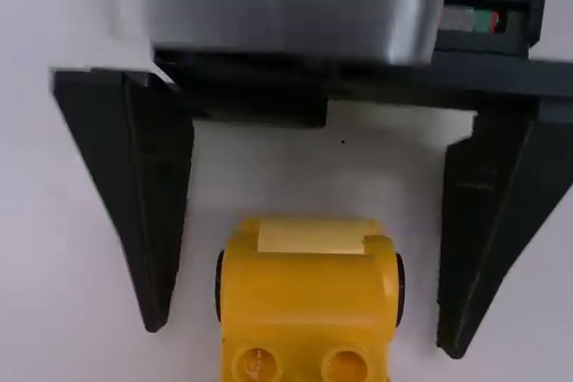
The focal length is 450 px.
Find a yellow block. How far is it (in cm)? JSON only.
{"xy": [310, 296], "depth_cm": 8.7}
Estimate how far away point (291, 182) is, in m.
0.182
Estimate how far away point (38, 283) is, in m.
0.174
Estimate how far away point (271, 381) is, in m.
0.081
